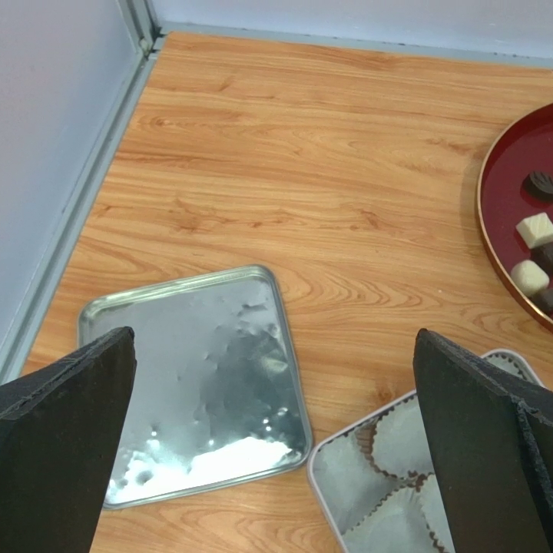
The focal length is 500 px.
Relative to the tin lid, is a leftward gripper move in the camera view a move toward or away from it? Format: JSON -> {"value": "toward"}
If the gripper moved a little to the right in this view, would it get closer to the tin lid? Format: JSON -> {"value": "no"}
